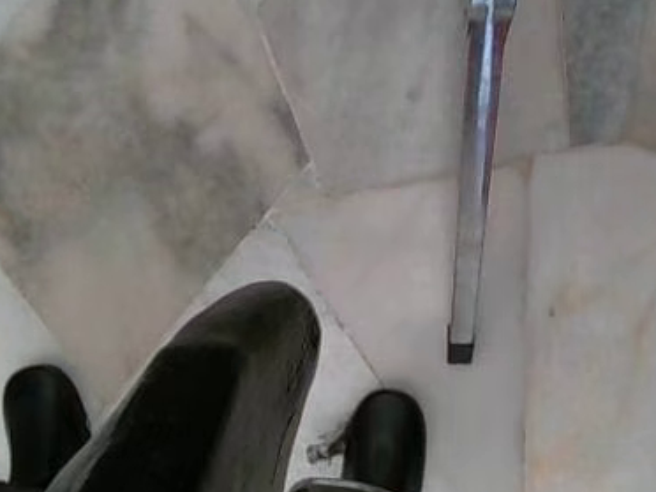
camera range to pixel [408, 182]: 64.7 cm
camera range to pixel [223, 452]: 6.3 cm
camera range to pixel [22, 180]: 70.2 cm
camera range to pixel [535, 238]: 62.6 cm
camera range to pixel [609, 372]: 60.4 cm
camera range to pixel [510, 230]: 63.0 cm
